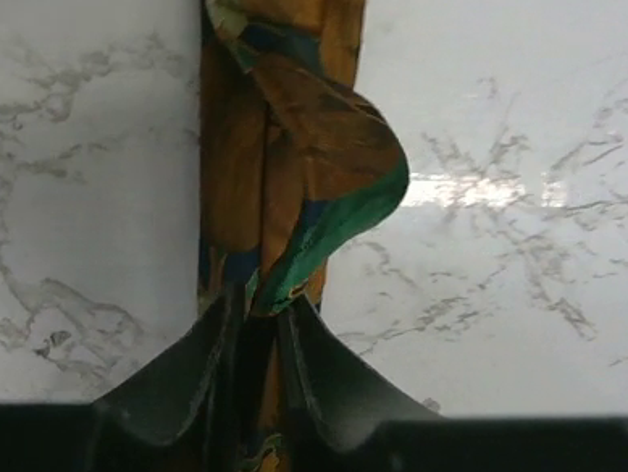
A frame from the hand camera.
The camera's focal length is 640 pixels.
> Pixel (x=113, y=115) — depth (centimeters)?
Approximately 17.0 cm.
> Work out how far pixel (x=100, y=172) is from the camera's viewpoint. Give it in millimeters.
Around 175 mm.
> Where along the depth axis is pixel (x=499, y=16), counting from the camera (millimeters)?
Approximately 173 mm.
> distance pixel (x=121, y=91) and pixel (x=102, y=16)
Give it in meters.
Estimated: 0.020 m.
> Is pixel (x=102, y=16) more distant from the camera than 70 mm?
Yes.
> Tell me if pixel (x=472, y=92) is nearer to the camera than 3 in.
No.
